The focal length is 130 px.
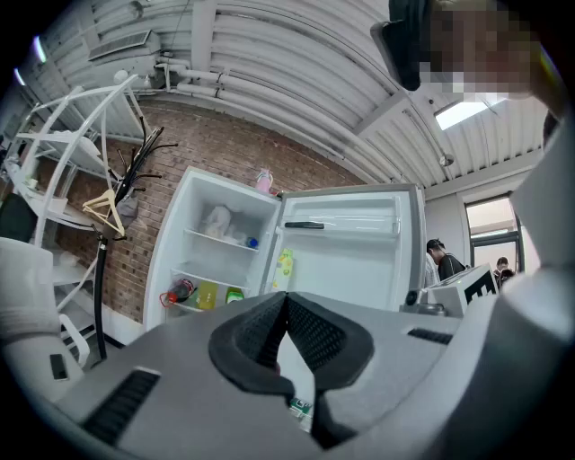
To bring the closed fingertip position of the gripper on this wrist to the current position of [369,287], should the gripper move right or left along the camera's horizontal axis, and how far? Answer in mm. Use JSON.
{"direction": "right", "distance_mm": 197}

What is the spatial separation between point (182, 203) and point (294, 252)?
1.658 feet

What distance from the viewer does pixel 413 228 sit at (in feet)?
0.829

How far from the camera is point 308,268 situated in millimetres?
405

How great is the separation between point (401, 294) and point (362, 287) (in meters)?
0.095

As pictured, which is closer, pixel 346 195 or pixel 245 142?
pixel 346 195

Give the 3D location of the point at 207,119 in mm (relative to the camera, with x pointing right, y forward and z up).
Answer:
(-823, 1048, 1143)

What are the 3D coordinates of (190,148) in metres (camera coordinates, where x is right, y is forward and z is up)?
(-0.874, 0.965, 0.732)

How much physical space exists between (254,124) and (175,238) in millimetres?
1406

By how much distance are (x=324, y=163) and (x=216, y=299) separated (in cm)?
172.3

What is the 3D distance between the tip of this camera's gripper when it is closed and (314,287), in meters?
0.302

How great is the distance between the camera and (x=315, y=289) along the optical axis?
0.374 m

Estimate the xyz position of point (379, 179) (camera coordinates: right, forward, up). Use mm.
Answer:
(1305, 1634, 711)

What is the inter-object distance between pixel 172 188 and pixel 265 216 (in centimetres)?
84.9

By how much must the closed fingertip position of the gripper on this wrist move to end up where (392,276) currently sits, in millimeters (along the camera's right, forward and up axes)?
(240, 155, -57)

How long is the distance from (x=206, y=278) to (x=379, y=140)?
2.369 m

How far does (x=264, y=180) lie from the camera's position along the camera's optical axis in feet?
2.350

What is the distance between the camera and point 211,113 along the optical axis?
3.522ft

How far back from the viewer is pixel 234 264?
90.5cm

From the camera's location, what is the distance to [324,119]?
1.059m

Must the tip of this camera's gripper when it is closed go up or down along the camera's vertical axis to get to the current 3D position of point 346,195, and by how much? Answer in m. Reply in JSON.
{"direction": "up", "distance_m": 0.164}

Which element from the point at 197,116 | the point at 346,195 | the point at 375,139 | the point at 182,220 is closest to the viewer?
the point at 346,195

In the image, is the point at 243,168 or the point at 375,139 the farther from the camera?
the point at 375,139

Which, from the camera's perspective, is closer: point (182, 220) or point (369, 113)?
point (182, 220)

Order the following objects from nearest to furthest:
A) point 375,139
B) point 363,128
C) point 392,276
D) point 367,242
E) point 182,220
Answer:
point 392,276
point 367,242
point 182,220
point 363,128
point 375,139

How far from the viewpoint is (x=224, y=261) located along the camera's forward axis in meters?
0.879

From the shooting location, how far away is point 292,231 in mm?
449
